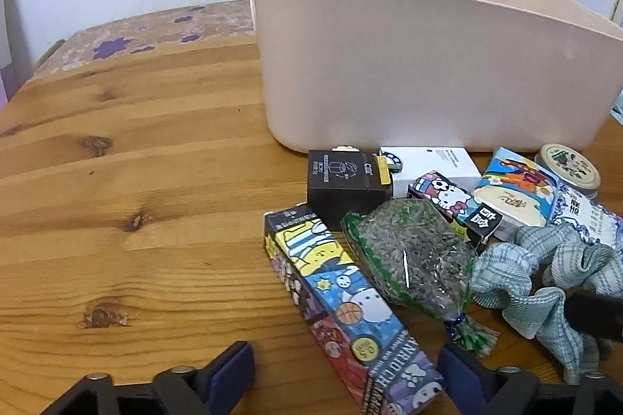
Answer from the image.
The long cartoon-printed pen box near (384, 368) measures 0.034 m across.
